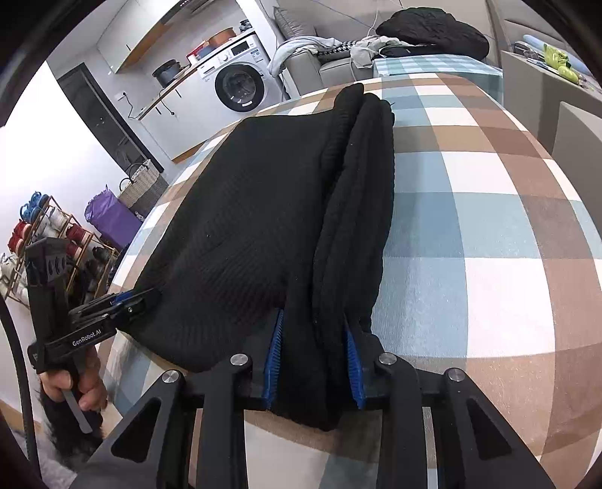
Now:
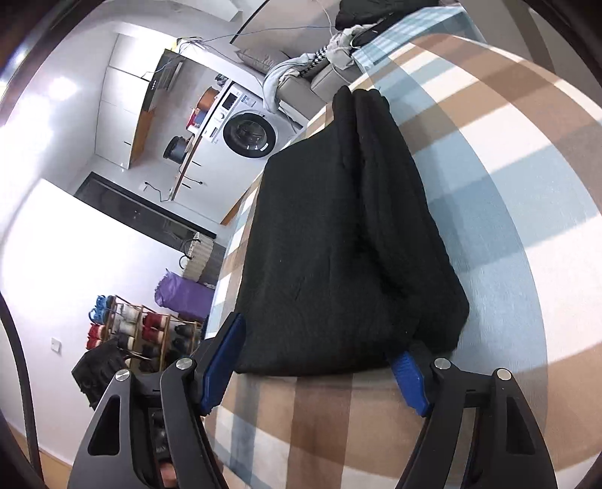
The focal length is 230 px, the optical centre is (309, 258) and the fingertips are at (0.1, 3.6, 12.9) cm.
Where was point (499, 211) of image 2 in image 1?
[452, 222]
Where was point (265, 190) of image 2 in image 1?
[225, 148]
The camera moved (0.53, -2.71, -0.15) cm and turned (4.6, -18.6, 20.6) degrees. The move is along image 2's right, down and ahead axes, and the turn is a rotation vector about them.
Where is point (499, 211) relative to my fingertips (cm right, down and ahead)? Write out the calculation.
Match in image 1: (452, 222)
Lens distortion: noticeable, but triangulation still works here
With the camera's turn undone = (452, 222) rotated by (-4.6, 18.6, -20.6) degrees = (552, 155)
Parallax in y = 155 - 211 = -56 px
Pixels from centre = 155 - 258 = -103 px
Depth = (focal length * move down - pixels from centre * move ahead) / parallax = (230 * (-2.71) - (-103) * (-0.15)) / (-56) = (-623.3 - 15.45) / (-56) = -638.75 / (-56) = 11.4 cm
Right of the camera: about 12.9 cm
Down from the camera: about -3.3 cm
Offset = (right, down, depth) - fingertips = (12.9, -3.3, 11.4) - (0.1, 3.6, 12.9) = (12.8, -6.9, -1.5) cm
Between the fingers? no
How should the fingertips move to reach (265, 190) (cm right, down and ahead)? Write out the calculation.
Match in image 1: (225, 148)
Lens distortion: too large to triangulate
Depth: about 32.1 cm
Right of the camera: about -6.6 cm
Down from the camera: about -10.0 cm
Offset = (right, down, depth) - fingertips = (-6.6, -10.0, 32.1) - (0.1, 3.6, 12.9) = (-6.7, -13.6, 19.2) cm
Between the fingers? no
